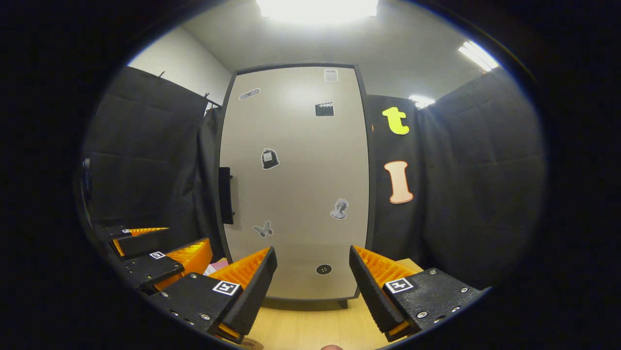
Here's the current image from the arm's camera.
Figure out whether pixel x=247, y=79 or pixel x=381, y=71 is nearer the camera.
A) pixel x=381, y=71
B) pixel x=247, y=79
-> B
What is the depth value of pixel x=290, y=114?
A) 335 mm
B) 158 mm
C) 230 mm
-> A
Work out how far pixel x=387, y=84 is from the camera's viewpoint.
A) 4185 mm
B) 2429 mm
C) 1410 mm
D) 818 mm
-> C
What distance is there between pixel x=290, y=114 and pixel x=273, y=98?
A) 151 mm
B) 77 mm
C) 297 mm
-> B
